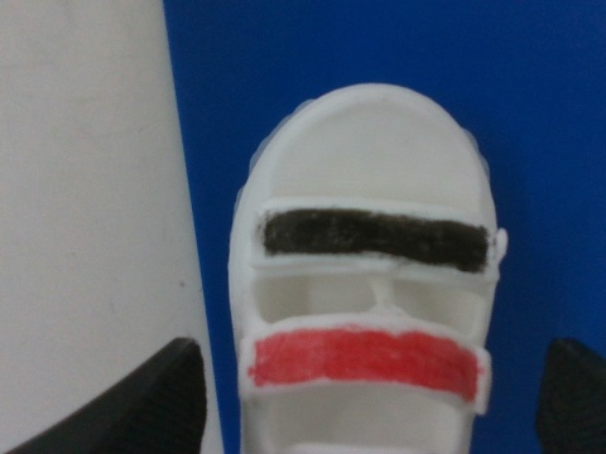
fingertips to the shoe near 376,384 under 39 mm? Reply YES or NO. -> YES.
